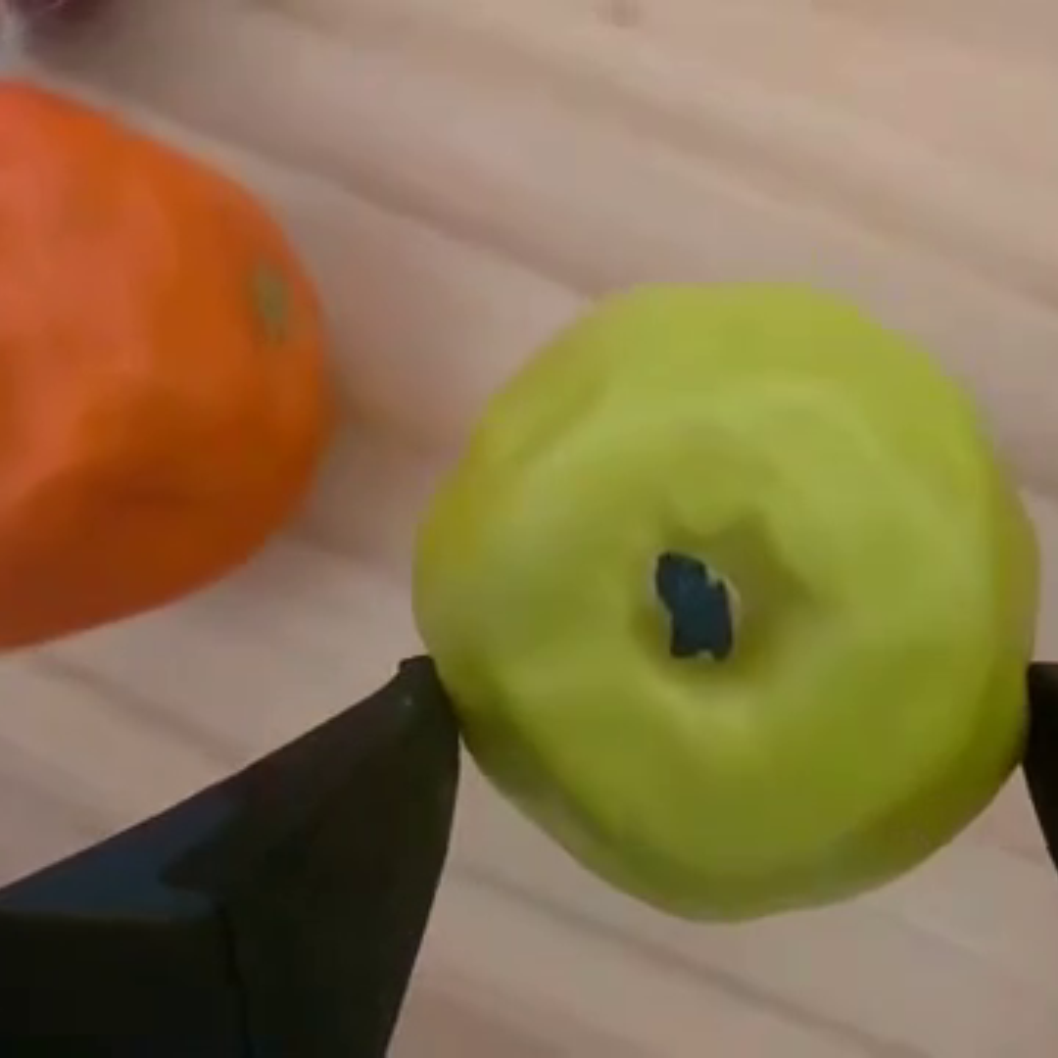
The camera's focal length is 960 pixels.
Input: Do you know how wide the green apple is, in inches? Format: JSON
Output: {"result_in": 2.6}
Input: How far is the green apple from where the picture was taken, in inches? Format: JSON
Output: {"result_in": 3.5}
